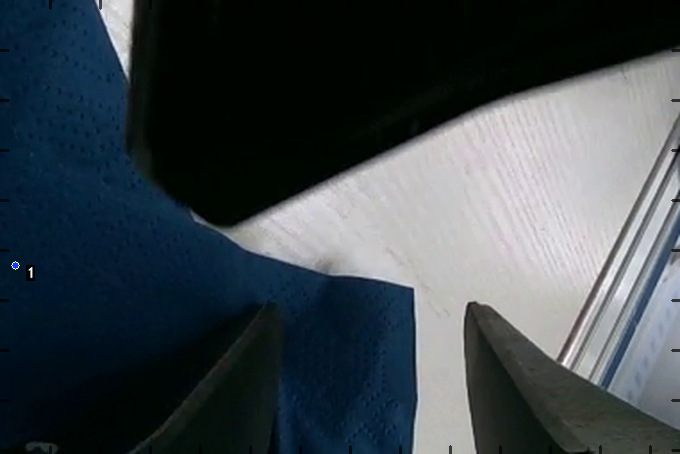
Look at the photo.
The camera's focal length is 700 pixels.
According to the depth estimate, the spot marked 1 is 0.110 m from the camera.
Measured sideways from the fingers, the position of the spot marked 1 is 0.055 m left.
